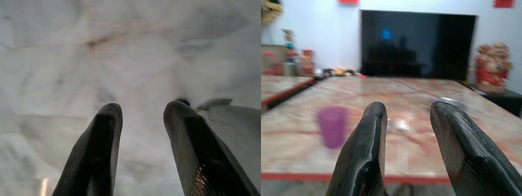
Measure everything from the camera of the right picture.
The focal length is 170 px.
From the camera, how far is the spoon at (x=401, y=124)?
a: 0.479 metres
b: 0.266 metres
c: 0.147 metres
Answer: a
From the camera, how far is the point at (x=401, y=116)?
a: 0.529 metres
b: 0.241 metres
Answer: a
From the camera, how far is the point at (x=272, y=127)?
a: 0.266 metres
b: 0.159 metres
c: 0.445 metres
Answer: c
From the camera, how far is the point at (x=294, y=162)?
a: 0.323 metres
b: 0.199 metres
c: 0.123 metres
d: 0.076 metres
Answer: a
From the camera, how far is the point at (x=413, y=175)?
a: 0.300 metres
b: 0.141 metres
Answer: a
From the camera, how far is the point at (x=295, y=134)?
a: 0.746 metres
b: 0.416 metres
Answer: b
